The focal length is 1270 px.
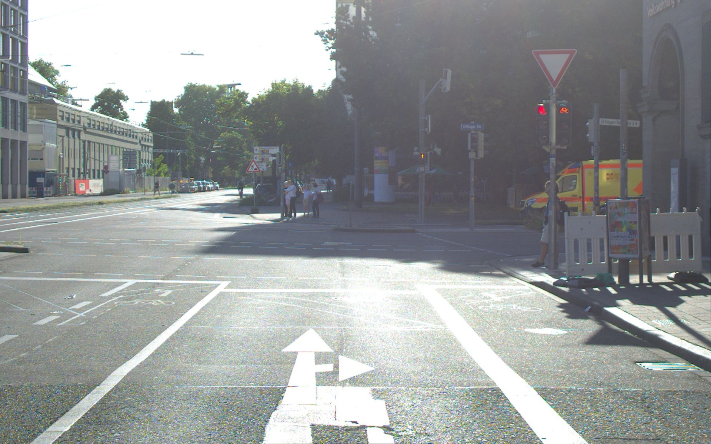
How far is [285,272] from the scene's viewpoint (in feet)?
76.1

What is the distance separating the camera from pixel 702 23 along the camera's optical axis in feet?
85.0

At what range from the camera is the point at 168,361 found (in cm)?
1101

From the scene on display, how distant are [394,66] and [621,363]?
172 feet

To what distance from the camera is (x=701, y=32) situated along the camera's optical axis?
85.3 feet

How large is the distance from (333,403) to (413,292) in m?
9.94

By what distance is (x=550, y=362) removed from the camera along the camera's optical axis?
11.6 m

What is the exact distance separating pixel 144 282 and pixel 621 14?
42.2 m

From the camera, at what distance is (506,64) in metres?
58.7

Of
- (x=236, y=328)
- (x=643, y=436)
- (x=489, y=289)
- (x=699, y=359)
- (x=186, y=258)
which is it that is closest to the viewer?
(x=643, y=436)

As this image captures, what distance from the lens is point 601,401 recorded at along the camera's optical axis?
9.39 m

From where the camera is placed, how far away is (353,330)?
13.6 m

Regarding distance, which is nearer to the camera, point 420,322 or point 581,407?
point 581,407

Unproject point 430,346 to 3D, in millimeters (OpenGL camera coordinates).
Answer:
(761, -1266, -12497)

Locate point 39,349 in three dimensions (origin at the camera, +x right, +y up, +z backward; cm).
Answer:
(-288, -120, -1166)

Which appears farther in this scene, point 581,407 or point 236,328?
point 236,328

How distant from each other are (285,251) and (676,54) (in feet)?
32.7

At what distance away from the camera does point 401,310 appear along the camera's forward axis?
1609 centimetres

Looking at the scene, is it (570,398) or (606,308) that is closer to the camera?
(570,398)

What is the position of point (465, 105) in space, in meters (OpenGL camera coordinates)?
(5.34, 5.27, -60.14)

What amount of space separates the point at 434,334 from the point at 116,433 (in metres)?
6.32

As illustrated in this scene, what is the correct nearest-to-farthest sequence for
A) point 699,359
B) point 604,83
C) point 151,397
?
1. point 151,397
2. point 699,359
3. point 604,83

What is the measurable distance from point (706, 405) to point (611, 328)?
17.2 feet
